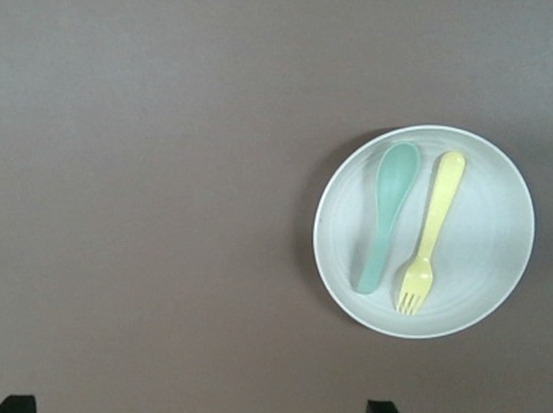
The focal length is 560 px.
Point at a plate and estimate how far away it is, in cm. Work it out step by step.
Pixel: (483, 250)
Endpoints: (313, 231), (533, 231)
Size in the image = 533 − 313 = 220 px
Actual size ≈ 20.1 cm
Depth = focal length × actual size ÷ size in the image = 560 × 20.1 ÷ 220 = 51.2 cm
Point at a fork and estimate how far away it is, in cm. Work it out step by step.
Pixel: (420, 276)
Endpoints: (407, 314), (457, 151)
Size in the image = √((457 − 407)² + (314 − 151)²) = 170 px
Actual size ≈ 16.0 cm
Depth = focal length × actual size ÷ size in the image = 560 × 16.0 ÷ 170 = 52.7 cm
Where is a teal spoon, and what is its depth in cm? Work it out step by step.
Pixel: (400, 164)
Endpoints: (357, 291), (407, 142)
Size in the image = √((407 − 357)² + (291 − 142)²) = 157 px
Actual size ≈ 14.6 cm
Depth = focal length × actual size ÷ size in the image = 560 × 14.6 ÷ 157 = 52.1 cm
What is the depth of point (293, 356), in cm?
55.4
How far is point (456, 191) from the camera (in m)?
0.514
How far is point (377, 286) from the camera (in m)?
0.532
